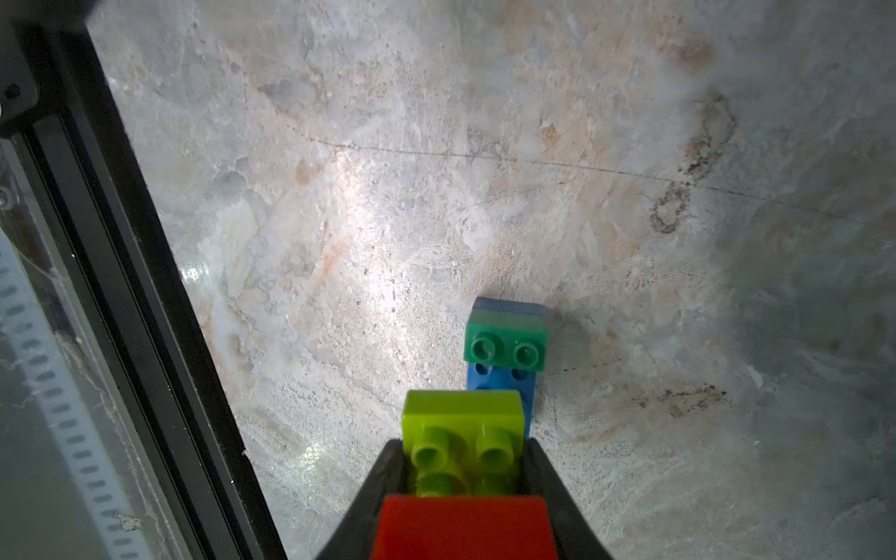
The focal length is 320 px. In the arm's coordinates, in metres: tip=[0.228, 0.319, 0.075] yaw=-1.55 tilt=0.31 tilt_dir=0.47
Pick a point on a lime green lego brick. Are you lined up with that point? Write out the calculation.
Lime green lego brick: at (462, 428)
Spot straight below the gripper: (455, 456)
Offset right in the picture ≈ 0.003 m
Offset up in the picture ≈ 0.018 m
Picture right, in the arm's axes = (cos(yaw), sin(yaw)) = (cos(-1.55), sin(-1.55)) = (0.021, -1.000)
Picture up, in the arm's axes = (-sin(yaw), cos(yaw)) = (1.000, 0.021)
Move = offset right × picture right + offset up × picture up = 0.003 × (0.021, -1.000) + 0.018 × (1.000, 0.021) = (0.018, -0.003) m
New position = tip + move = (0.228, 0.319) + (0.018, -0.003) = (0.246, 0.316) m
Length of the move = √(0.018² + (-0.003)²) = 0.018 m
Lined up (within 0.02 m)? 0.018 < 0.02, so yes
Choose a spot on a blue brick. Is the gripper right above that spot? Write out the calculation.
Blue brick: at (490, 304)
Spot straight below the gripper: (455, 456)
Offset right in the picture ≈ 0.009 m
Offset up in the picture ≈ 0.028 m
Picture right, in the arm's axes = (cos(yaw), sin(yaw)) = (cos(-1.55), sin(-1.55)) = (0.021, -1.000)
Picture up, in the arm's axes = (-sin(yaw), cos(yaw)) = (1.000, 0.021)
Move = offset right × picture right + offset up × picture up = 0.009 × (0.021, -1.000) + 0.028 × (1.000, 0.021) = (0.028, -0.008) m
New position = tip + move = (0.228, 0.319) + (0.028, -0.008) = (0.256, 0.311) m
Length of the move = √(0.028² + (-0.008)²) = 0.029 m
Lined up (within 0.02 m)? 0.029 ≥ 0.02, so no
